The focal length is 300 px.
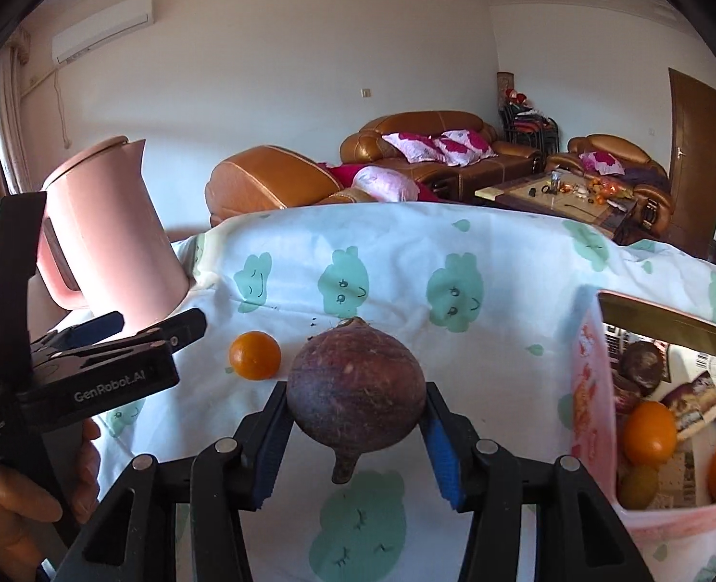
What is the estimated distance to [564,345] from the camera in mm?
179

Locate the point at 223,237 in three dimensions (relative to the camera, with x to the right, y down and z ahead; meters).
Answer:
(-0.151, -0.062, 0.305)

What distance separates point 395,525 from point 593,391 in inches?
4.82

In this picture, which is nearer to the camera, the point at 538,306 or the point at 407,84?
the point at 538,306

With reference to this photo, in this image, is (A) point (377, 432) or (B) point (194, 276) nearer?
(A) point (377, 432)

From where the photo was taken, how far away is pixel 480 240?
0.212m

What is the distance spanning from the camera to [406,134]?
220.0 centimetres

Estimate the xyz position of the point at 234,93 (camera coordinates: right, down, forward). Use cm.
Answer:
(-91.5, -151.7, 172.0)

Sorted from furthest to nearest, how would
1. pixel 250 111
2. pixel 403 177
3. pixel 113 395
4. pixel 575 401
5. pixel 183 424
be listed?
pixel 250 111, pixel 403 177, pixel 183 424, pixel 575 401, pixel 113 395

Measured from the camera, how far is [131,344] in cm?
10.8

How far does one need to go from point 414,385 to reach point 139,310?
312mm

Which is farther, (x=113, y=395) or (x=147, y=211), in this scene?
(x=147, y=211)

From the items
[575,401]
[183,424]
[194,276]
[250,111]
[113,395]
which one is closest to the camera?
[113,395]

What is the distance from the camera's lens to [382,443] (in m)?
0.086

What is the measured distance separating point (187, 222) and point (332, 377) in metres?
2.333

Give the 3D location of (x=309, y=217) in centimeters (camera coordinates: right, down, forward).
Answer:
(-4.7, -7.1, 27.7)

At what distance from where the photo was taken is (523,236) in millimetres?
199

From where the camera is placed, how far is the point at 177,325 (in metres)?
0.135

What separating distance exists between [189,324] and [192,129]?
2.243 metres

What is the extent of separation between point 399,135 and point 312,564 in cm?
255.3

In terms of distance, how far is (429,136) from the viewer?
2440 mm

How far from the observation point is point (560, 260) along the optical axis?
183mm

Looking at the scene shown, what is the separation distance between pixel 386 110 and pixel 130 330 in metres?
2.949
